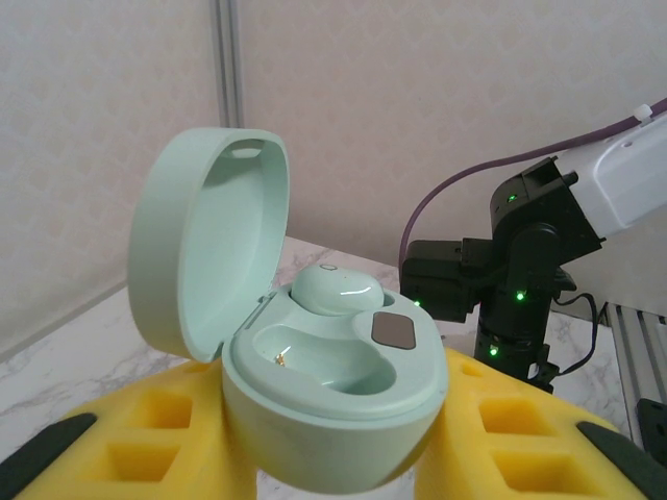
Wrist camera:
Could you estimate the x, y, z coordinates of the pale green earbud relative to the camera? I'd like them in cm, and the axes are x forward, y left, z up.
8.7, 0.1, -0.9

